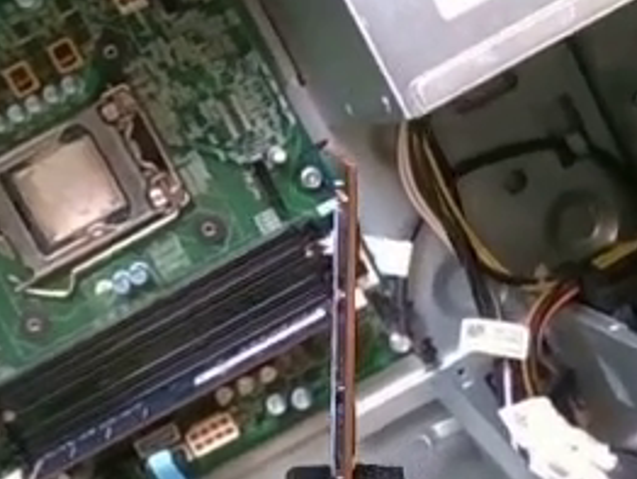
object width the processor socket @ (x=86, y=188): 6.6 centimeters
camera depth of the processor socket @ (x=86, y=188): 35.4 centimeters
